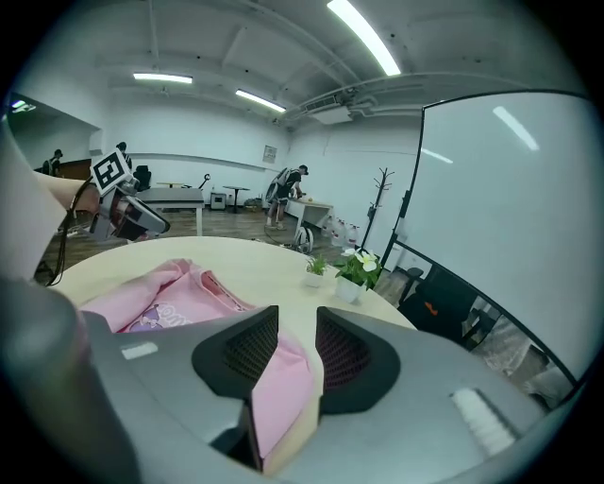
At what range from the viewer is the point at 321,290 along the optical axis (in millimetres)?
386

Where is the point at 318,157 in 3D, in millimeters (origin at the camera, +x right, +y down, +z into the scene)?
(535, -2217, 3656)

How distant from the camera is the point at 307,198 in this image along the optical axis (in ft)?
12.168

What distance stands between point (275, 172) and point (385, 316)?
17.009 ft

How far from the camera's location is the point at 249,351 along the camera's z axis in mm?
69

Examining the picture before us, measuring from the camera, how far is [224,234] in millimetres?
2337

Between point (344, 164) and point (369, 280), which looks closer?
point (369, 280)

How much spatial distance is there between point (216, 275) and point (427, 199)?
98.0 cm

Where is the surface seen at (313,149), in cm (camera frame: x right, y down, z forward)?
(42.3, -254.2, 377.6)

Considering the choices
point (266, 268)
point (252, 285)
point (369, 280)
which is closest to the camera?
point (369, 280)

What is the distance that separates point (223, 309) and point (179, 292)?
0.113m

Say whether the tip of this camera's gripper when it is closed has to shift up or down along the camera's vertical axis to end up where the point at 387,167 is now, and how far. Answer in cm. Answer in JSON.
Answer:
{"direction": "up", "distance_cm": 137.1}

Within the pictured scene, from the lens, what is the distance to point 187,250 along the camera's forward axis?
1.365 feet

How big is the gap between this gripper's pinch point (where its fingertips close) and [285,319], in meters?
0.203

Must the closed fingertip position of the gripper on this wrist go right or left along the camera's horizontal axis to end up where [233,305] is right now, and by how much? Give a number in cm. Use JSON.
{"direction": "left", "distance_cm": 12.0}

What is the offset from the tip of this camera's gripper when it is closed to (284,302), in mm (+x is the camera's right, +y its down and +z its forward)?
(-28, 100, 213)

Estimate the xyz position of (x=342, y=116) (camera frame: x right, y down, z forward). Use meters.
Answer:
(0.951, -2.671, 2.549)

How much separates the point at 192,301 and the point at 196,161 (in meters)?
4.579

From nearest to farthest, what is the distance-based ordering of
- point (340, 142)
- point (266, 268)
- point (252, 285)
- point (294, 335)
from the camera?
1. point (294, 335)
2. point (252, 285)
3. point (266, 268)
4. point (340, 142)

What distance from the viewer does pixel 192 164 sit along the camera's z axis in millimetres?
3170

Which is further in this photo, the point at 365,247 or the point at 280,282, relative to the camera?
the point at 365,247

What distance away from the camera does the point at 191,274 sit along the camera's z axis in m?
0.280

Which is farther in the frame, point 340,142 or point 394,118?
point 340,142

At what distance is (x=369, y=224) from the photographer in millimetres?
2552

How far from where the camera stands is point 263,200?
483.2 cm

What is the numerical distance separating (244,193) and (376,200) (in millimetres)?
3859

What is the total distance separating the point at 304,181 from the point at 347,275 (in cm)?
415.6
